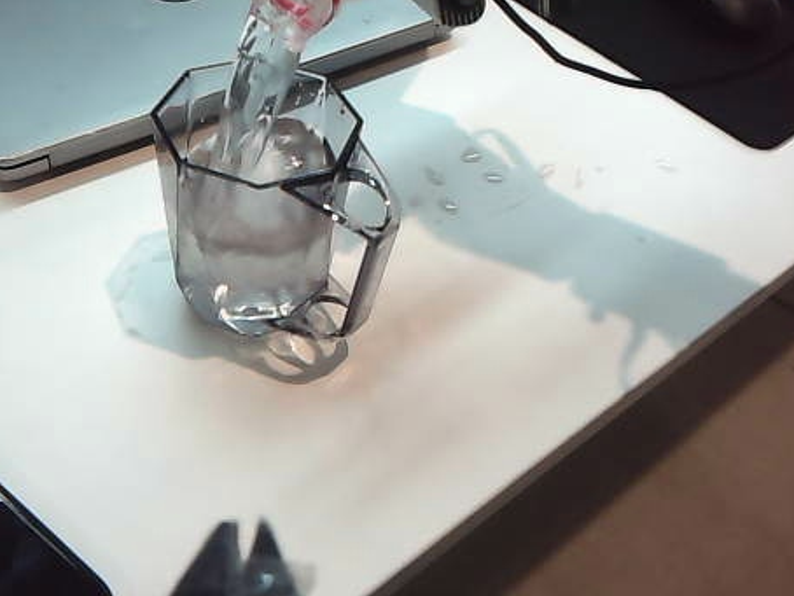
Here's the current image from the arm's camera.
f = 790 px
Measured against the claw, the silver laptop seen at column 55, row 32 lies left.
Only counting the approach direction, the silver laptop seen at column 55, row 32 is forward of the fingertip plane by 0.409 m.
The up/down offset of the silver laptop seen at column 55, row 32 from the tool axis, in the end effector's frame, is 0.044 m down.
